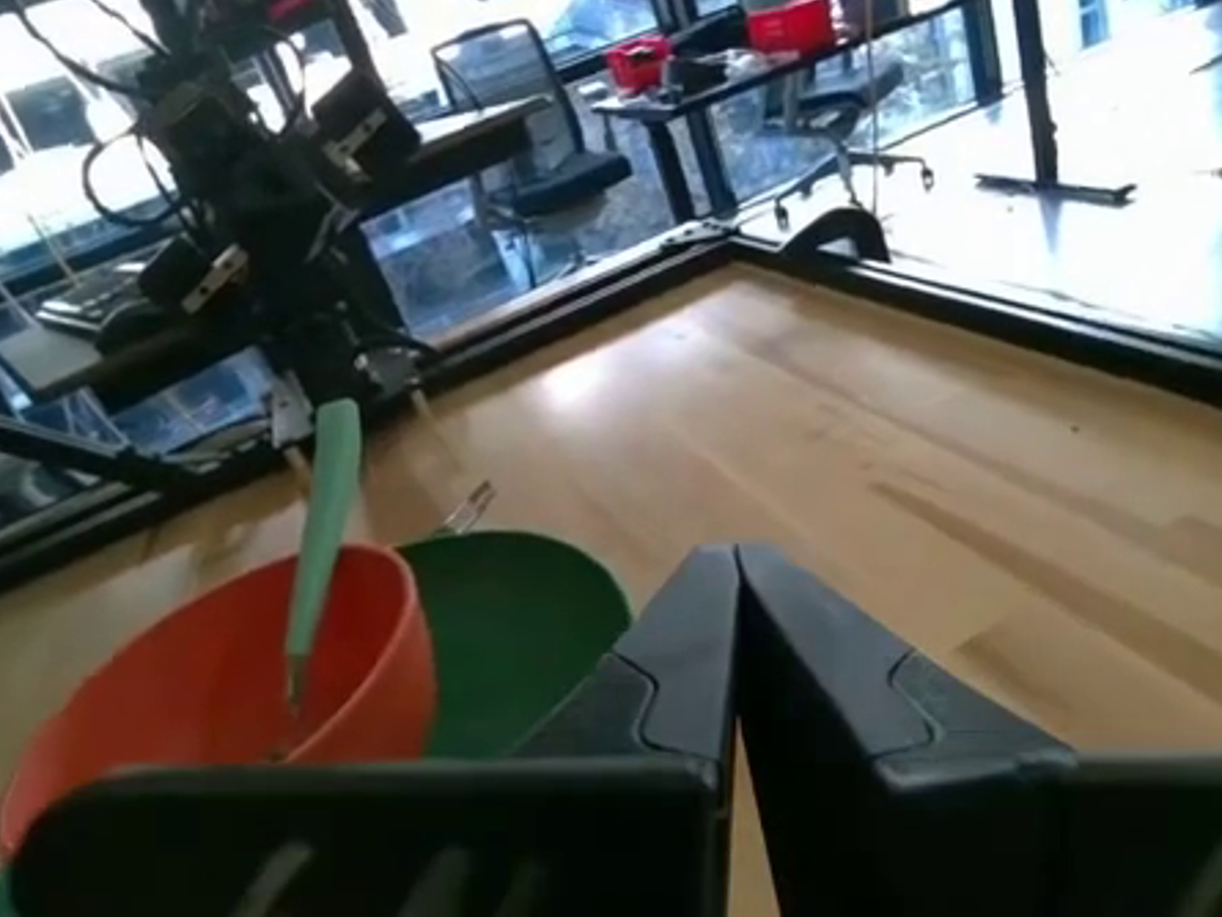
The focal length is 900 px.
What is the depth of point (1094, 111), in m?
4.008
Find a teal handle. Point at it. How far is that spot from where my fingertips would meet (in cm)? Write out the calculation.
Where the fingertips would meet: at (743, 579), depth ≈ 10.9 cm
Teal handle: at (339, 418), depth ≈ 38.8 cm
Ahead = object depth - fingertip depth = 38.8 - 10.9 = 27.9 cm
Right of the fingertips ≈ -14.9 cm
Down from the fingertips ≈ -2.2 cm
Distance = sqrt(ahead^2 + right^2 + down^2) = sqrt(27.9^2 + (-14.9)^2 + (-2.2)^2) = 31.7 cm
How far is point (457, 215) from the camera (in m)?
3.479
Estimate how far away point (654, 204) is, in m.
3.550
